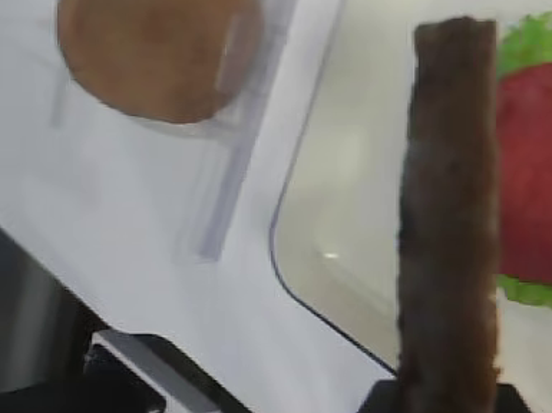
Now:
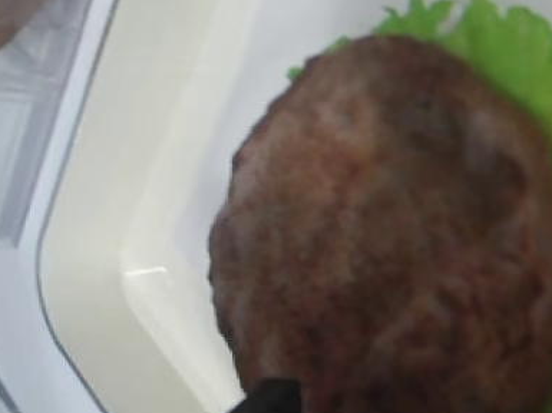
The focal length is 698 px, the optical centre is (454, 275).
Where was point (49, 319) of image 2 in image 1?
[276, 279]
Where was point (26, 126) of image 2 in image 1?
[224, 168]
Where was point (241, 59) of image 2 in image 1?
[398, 84]
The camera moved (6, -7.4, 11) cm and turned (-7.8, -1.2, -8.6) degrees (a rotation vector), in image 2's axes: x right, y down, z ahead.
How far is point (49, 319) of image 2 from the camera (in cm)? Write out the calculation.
In image 1: (276, 279)
Lens distortion: small
Corrected for the turn = (276, 279) rotated by (7.8, 1.2, 8.6) degrees = (298, 158)
Shift in x = 298 - 49 = 249 px
Pixels from centre = 298 - 454 = -156 px
Depth = (focal length × move right - pixels from centre × move ahead) / shift = (698 × 6 - (-156) × 11) / 249 = (4188 - (-1716)) / 249 = 5904 / 249 = 23.7 cm
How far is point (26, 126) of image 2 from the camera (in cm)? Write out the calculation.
In image 1: (224, 168)
Lens distortion: small
Corrected for the turn = (224, 168) rotated by (7.8, 1.2, 8.6) degrees = (259, 36)
Shift in x = 259 - 26 = 233 px
Pixels from centre = 259 - 454 = -195 px
Depth = (focal length × move right - pixels from centre × move ahead) / shift = (698 × 6 - (-195) × 11) / 233 = (4188 - (-2145)) / 233 = 6333 / 233 = 27.2 cm
